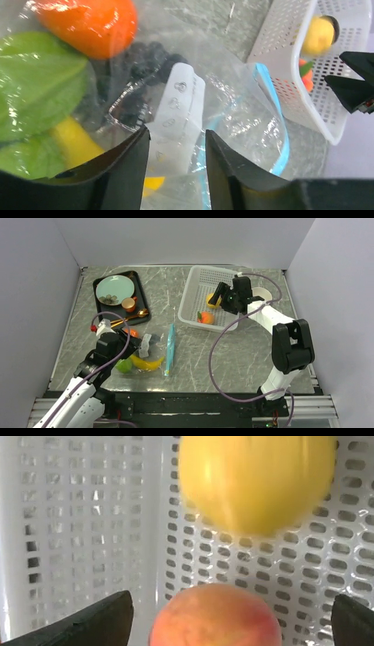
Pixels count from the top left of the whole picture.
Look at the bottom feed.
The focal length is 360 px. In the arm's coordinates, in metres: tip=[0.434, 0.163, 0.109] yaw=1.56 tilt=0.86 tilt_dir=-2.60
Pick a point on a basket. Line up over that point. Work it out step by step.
Basket: at (59, 448)
Where the gripper would land: (308, 566)
Gap right in the image ≈ -0.134 m
Gap up in the image ≈ 0.072 m
Image right, in the arm's axes = (cos(yaw), sin(yaw)) = (cos(1.56), sin(1.56)) = (0.011, 1.000)
Image up, in the arm's axes = (-sin(yaw), cos(yaw)) = (-1.000, 0.011)
Move = gap right × image right + gap up × image up = -0.134 × (0.011, 1.000) + 0.072 × (-1.000, 0.011) = (-0.073, -0.133) m
Target = tip + move = (0.434, 0.163) + (-0.073, -0.133) = (0.361, 0.030) m
Distance to move = √((-0.073)² + (-0.133)²) = 0.152 m
Lined up before the move (within 0.02 m)? 0.152 ≥ 0.02, so no
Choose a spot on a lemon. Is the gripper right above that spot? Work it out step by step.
Lemon: at (258, 453)
Where the gripper would land: (308, 566)
Gap right in the image ≈ 0.002 m
Gap up in the image ≈ 0.061 m
Image right, in the arm's axes = (cos(yaw), sin(yaw)) = (cos(1.56), sin(1.56)) = (0.011, 1.000)
Image up, in the arm's axes = (-sin(yaw), cos(yaw)) = (-1.000, 0.011)
Move = gap right × image right + gap up × image up = 0.002 × (0.011, 1.000) + 0.061 × (-1.000, 0.011) = (-0.061, 0.003) m
Target = tip + move = (0.434, 0.163) + (-0.061, 0.003) = (0.373, 0.166) m
Distance to move = √((-0.061)² + 0.003²) = 0.061 m
Lined up (within 0.02 m)? 0.061 ≥ 0.02, so no
